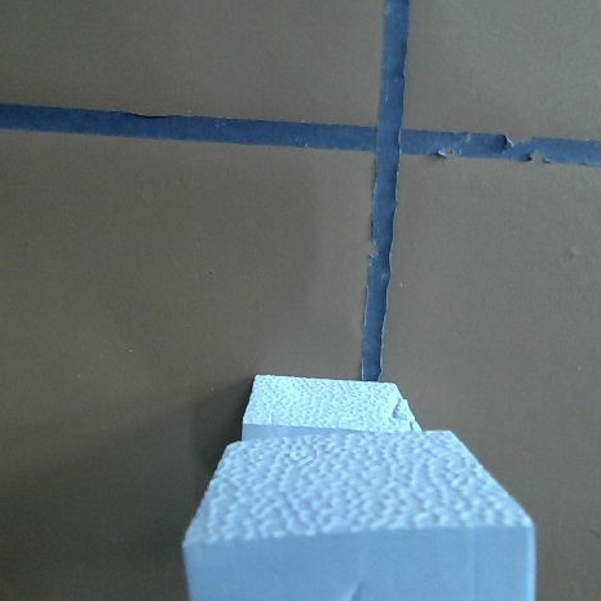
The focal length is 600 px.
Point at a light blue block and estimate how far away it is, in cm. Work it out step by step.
Location: (335, 516)
Edge pixels: (195, 516), (527, 516)
Size in pixels = 527 - 195 = 332 px
Actual size: about 6.3 cm
Distance from the camera = focal length * actual size / size in pixels = 600 * 6.3 / 332 = 11.4 cm
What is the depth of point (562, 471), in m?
0.261
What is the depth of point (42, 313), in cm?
24.7
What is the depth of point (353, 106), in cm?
24.0
